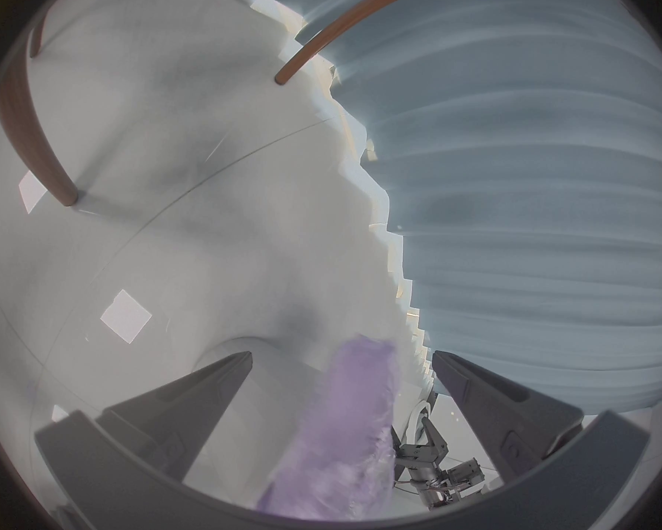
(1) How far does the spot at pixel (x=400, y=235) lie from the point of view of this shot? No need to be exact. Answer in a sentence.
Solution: The camera sees the spot at pixel (x=400, y=235) at a depth of 68 cm.
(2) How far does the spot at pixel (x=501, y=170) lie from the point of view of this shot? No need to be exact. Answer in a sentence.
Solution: The camera sees the spot at pixel (x=501, y=170) at a depth of 31 cm.
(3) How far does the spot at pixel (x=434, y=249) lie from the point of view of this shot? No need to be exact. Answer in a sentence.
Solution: The camera sees the spot at pixel (x=434, y=249) at a depth of 59 cm.
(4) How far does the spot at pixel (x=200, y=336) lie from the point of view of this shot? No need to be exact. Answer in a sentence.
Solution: The camera sees the spot at pixel (x=200, y=336) at a depth of 25 cm.
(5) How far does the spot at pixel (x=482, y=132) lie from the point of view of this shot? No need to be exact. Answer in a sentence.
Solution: The camera sees the spot at pixel (x=482, y=132) at a depth of 25 cm.
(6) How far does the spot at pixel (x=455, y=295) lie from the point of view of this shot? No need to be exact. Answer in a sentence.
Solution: The camera sees the spot at pixel (x=455, y=295) at a depth of 64 cm.
